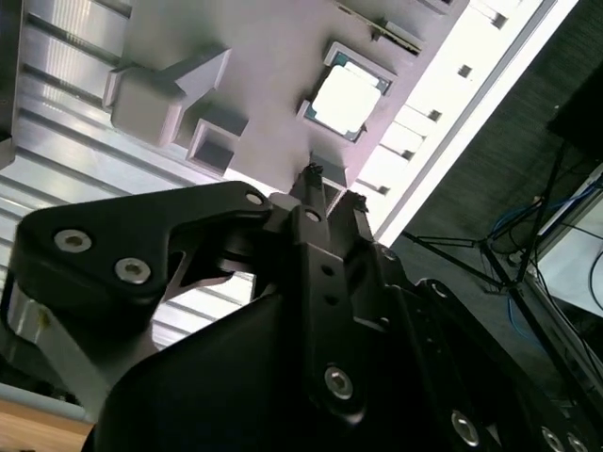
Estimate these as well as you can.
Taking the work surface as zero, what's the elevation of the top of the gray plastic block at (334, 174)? 3.9cm.
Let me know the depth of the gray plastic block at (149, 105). 17.3cm.
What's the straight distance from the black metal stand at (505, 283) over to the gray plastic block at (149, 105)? 110.2cm.
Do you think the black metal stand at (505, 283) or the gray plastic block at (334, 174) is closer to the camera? The gray plastic block.
